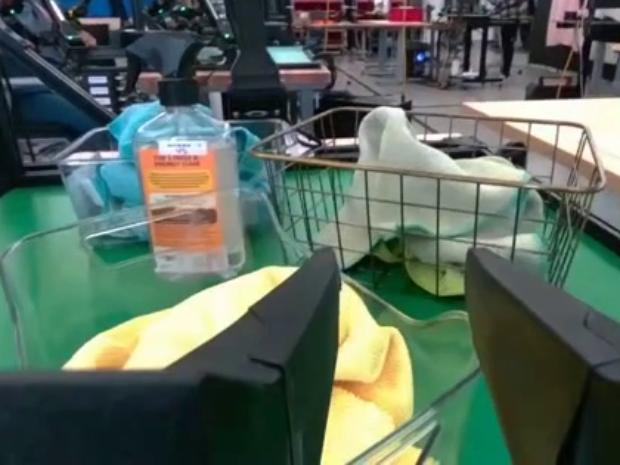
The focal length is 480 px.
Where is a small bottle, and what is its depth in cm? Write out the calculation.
Pixel: (186, 155)
Edges: (174, 79), (205, 274)
Span in pixels = √((205 − 174)² + (274 − 79)²) = 197 px
Physical span ≈ 17.7 cm
Depth = focal length × physical span / span in pixels = 480 × 17.7 / 197 = 43.1 cm
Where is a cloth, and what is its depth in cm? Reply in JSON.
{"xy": [436, 231], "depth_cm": 37.8}
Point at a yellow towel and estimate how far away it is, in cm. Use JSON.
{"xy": [143, 344], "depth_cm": 20.4}
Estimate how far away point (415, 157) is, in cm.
42.1
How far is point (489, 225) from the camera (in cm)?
37.0
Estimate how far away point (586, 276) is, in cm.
45.4
